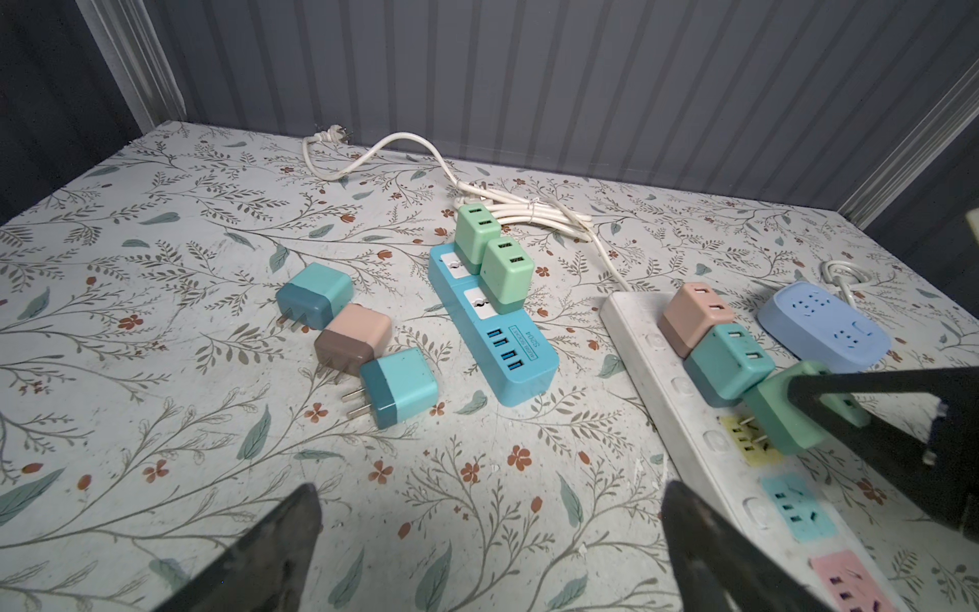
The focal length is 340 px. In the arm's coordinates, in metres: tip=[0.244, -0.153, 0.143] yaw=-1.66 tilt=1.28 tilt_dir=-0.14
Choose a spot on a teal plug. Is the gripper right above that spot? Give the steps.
Teal plug: pixel (399, 381)
Going straight down, the gripper lands at: (448, 597)
Error right in the image ~ -0.045 m
Error up in the image ~ 0.105 m
Image right, in the arm's axes = (cos(yaw), sin(yaw)) = (cos(-1.66), sin(-1.66)) = (-0.089, -0.996)
Image up, in the arm's axes = (-sin(yaw), cos(yaw)) = (0.996, -0.089)
Move = error right * image right + error up * image up = -0.045 * (-0.089, -0.996) + 0.105 * (0.996, -0.089) = (0.109, 0.035) m
Target = tip + move = (0.244, -0.153) + (0.109, 0.035) = (0.353, -0.118) m
Length of the move = sqrt(0.109**2 + 0.035**2) = 0.114 m
Lined up (within 0.02 m)? 0.114 >= 0.02, so no
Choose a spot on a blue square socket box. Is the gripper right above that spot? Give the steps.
Blue square socket box: pixel (827, 334)
Going straight down, the gripper lands at: (448, 597)
Error right in the image ~ 0.356 m
Error up in the image ~ 0.192 m
Image right, in the arm's axes = (cos(yaw), sin(yaw)) = (cos(-1.66), sin(-1.66)) = (-0.089, -0.996)
Image up, in the arm's axes = (-sin(yaw), cos(yaw)) = (0.996, -0.089)
Move = error right * image right + error up * image up = 0.356 * (-0.089, -0.996) + 0.192 * (0.996, -0.089) = (0.160, -0.372) m
Target = tip + move = (0.244, -0.153) + (0.160, -0.372) = (0.404, -0.525) m
Length of the move = sqrt(0.160**2 + (-0.372)**2) = 0.405 m
Lined up (within 0.02 m)? 0.405 >= 0.02, so no
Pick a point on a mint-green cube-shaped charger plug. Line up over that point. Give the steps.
Mint-green cube-shaped charger plug: pixel (729, 364)
Going straight down, the gripper lands at: (448, 597)
Error right in the image ~ 0.182 m
Error up in the image ~ 0.113 m
Image right, in the arm's axes = (cos(yaw), sin(yaw)) = (cos(-1.66), sin(-1.66)) = (-0.089, -0.996)
Image up, in the arm's axes = (-sin(yaw), cos(yaw)) = (0.996, -0.089)
Move = error right * image right + error up * image up = 0.182 * (-0.089, -0.996) + 0.113 * (0.996, -0.089) = (0.096, -0.191) m
Target = tip + move = (0.244, -0.153) + (0.096, -0.191) = (0.340, -0.344) m
Length of the move = sqrt(0.096**2 + (-0.191)**2) = 0.214 m
Lined up to begin with (within 0.02 m)? 0.214 >= 0.02, so no
